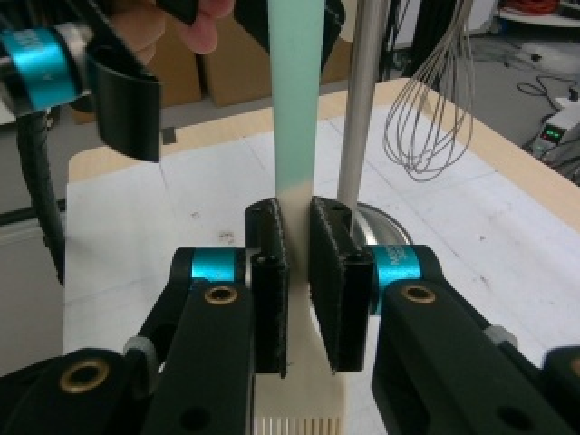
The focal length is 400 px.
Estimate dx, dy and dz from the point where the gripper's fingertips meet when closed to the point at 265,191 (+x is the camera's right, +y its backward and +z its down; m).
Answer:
(-0.029, -0.360, -0.038)

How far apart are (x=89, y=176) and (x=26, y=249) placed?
0.94m

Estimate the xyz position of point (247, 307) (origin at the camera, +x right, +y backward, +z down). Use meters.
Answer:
(-0.007, -0.065, 0.015)

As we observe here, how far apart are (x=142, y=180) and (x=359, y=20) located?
342 mm

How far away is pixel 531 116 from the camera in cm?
180.2

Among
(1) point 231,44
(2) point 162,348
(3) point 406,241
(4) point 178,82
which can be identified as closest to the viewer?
(2) point 162,348

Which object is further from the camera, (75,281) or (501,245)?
(501,245)

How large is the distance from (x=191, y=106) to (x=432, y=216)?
1.66 meters

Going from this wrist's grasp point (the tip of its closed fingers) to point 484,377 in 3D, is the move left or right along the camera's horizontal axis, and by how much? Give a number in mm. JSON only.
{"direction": "right", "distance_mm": 26}

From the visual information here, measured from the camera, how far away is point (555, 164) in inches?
59.50

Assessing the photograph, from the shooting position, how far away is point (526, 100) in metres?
1.90

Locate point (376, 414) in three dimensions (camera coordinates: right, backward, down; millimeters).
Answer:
(61, -291, 143)

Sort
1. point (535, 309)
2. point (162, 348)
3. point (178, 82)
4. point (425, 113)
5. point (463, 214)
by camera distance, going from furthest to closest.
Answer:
point (178, 82)
point (425, 113)
point (463, 214)
point (535, 309)
point (162, 348)

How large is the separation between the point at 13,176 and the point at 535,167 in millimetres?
1714

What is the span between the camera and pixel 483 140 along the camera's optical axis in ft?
1.84

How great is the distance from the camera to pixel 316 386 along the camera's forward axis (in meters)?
0.10

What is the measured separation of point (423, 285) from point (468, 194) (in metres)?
0.43

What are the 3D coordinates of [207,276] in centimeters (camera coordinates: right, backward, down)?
(-1.6, -7.7, 1.2)

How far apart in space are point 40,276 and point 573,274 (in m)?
1.27

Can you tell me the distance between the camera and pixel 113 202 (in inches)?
18.08

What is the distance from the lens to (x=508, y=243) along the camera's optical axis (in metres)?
0.41

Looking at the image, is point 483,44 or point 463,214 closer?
point 463,214

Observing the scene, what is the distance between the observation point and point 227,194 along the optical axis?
0.47 m

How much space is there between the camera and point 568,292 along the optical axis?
372mm

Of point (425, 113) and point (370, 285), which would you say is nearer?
point (370, 285)

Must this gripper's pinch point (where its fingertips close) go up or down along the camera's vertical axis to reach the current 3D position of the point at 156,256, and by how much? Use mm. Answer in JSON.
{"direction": "down", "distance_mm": 34}

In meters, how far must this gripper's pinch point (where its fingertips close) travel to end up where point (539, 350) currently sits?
0.31
